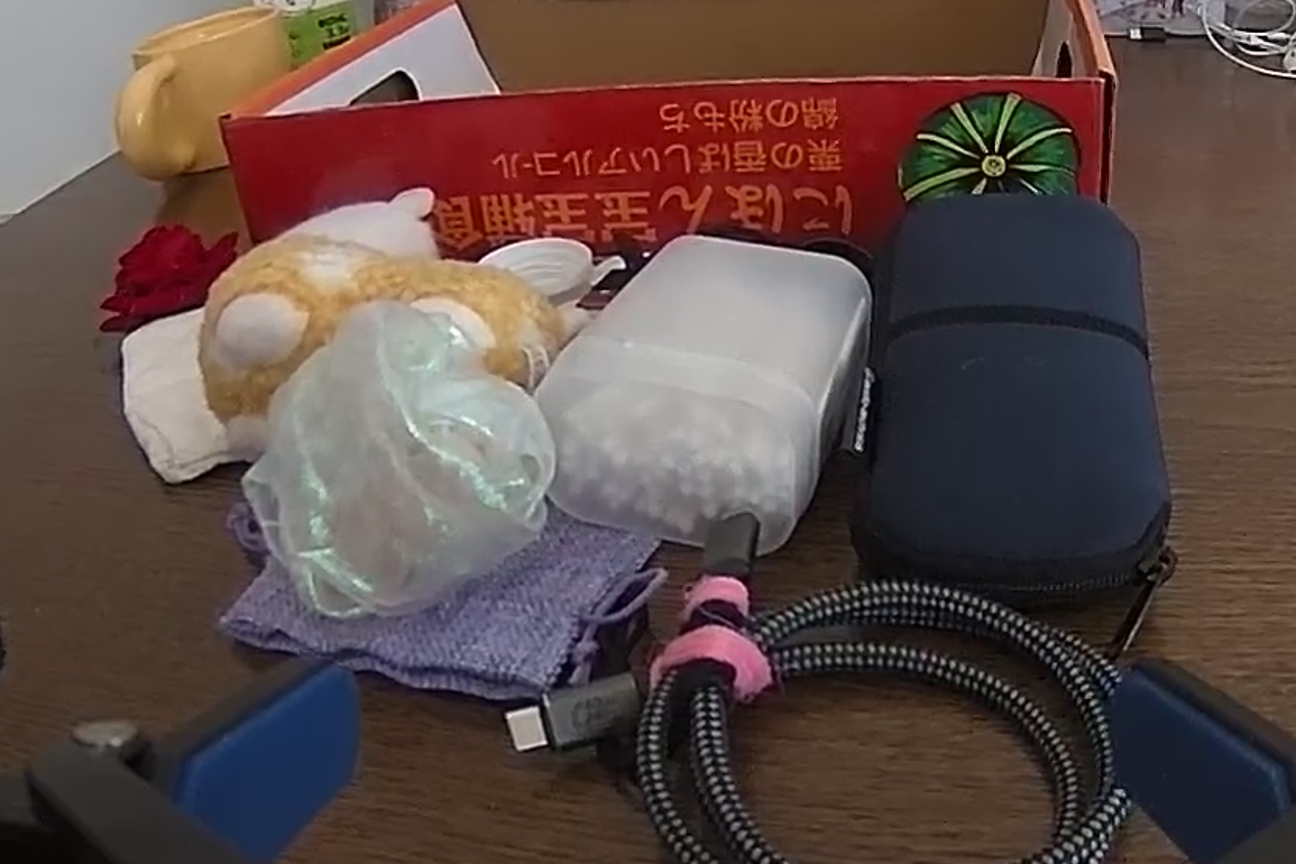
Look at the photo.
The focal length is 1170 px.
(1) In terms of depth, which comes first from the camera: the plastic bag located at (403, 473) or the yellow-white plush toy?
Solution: plastic bag
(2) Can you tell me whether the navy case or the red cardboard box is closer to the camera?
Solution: navy case
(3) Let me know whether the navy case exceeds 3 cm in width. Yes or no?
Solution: Yes.
